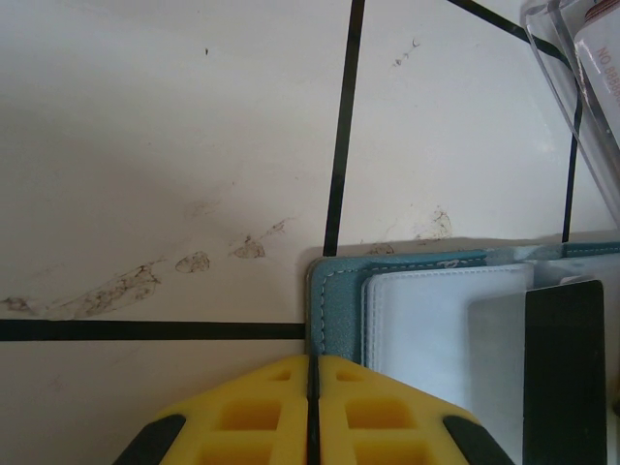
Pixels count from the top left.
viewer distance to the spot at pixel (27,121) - 6.9 centimetres
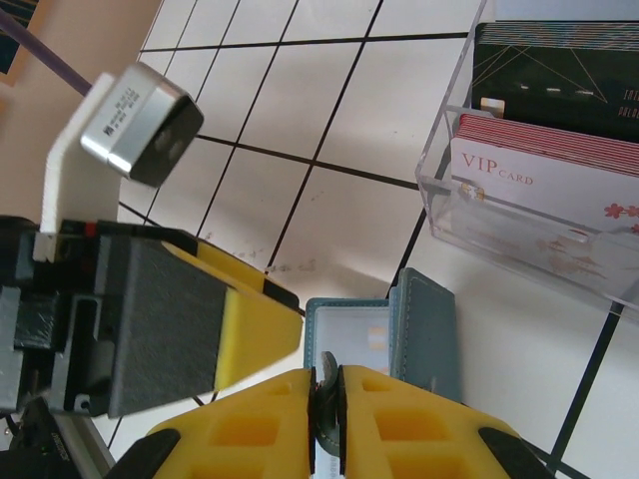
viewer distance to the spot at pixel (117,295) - 13.5 centimetres
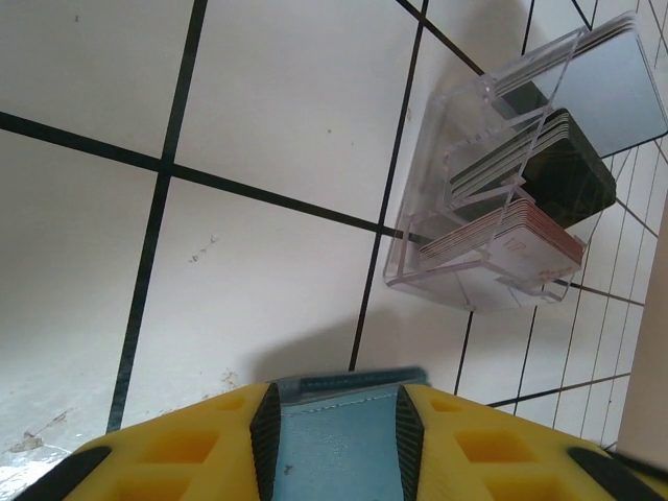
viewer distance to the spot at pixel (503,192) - 16.7 centimetres
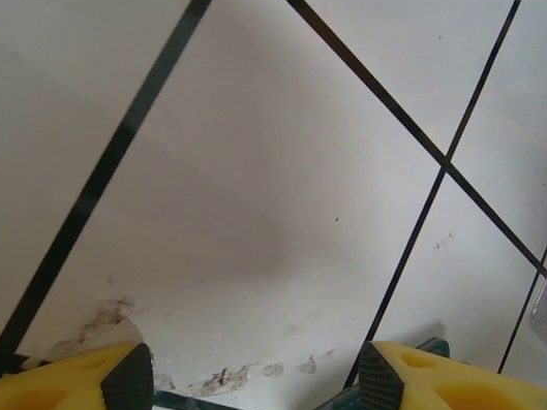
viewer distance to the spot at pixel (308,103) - 10.8 centimetres
